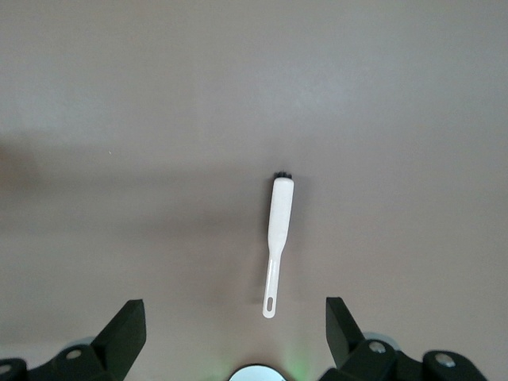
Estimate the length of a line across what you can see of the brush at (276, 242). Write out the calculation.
Physical size: about 30.2 cm
Edge pixels: (268, 318), (284, 176)
Apparent size = sqrt((284 - 268)^2 + (318 - 176)^2) = 143 px
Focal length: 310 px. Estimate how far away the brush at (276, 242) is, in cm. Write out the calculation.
Depth = focal length * physical size / apparent size = 310 * 30.2 / 143 = 65.5 cm
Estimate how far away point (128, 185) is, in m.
0.649
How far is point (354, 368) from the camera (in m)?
0.088
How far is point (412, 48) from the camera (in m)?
0.568
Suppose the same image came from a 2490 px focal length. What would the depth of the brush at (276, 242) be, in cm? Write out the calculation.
Depth = focal length * physical size / apparent size = 2490 * 30.2 / 143 = 525.9 cm
